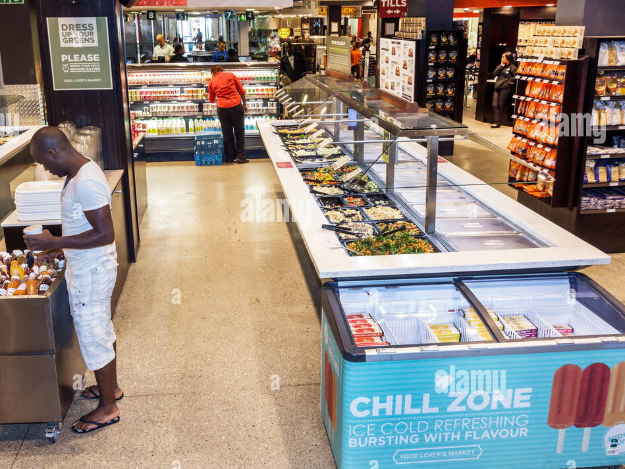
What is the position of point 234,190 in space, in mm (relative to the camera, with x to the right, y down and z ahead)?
(-1144, -646, 9059)

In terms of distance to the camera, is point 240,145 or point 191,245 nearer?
point 191,245

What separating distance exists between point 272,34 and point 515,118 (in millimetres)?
12516

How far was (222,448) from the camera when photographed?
3.53 meters

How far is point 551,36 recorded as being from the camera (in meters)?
7.01

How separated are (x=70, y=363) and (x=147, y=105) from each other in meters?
8.24

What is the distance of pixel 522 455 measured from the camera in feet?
10.7

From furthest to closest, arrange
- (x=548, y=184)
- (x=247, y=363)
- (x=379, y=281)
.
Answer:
(x=548, y=184)
(x=247, y=363)
(x=379, y=281)

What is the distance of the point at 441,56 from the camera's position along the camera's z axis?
1196 centimetres

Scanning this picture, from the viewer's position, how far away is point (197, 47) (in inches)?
491

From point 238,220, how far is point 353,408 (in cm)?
493

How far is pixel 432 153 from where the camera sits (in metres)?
4.28

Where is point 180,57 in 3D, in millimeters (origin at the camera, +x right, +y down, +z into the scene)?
(-2514, -3351, 11775)

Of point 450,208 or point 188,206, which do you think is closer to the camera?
point 450,208

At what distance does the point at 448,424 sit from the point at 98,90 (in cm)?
460

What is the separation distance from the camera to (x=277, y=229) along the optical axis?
24.4 ft

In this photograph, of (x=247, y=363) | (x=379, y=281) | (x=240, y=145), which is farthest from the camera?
(x=240, y=145)

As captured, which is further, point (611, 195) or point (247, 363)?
point (611, 195)

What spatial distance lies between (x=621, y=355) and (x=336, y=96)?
4.23 meters

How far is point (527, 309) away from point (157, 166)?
26.7 ft

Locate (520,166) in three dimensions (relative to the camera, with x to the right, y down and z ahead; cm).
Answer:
(180, -59, 556)

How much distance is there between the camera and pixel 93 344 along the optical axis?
356cm

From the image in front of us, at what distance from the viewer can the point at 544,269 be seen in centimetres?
385
